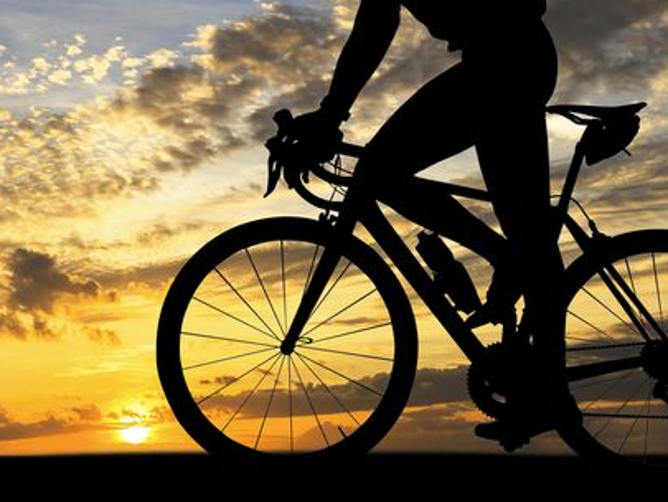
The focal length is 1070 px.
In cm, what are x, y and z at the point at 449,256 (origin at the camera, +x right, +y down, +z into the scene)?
(58, 3, 539)

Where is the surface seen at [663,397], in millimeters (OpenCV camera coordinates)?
(1785, 790, 5832)

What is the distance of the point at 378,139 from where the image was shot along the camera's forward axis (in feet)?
17.0

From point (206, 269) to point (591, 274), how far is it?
6.70 feet

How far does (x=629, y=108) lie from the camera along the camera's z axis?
5552 mm

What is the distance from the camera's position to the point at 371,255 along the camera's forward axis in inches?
212

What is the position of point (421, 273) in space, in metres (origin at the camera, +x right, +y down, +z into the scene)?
(0.44, 0.11, 5.46)

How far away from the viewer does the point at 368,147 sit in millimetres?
5214

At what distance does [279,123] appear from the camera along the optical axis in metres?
5.22

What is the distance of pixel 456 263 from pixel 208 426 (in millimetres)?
1481

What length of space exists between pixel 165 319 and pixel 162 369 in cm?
25

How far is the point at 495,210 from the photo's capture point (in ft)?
17.8

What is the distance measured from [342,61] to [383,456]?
351cm

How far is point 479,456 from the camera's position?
25.5ft

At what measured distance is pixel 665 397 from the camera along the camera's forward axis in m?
5.83

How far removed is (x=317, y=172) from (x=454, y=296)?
939 mm

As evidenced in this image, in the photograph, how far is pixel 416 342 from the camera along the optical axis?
5.37 m
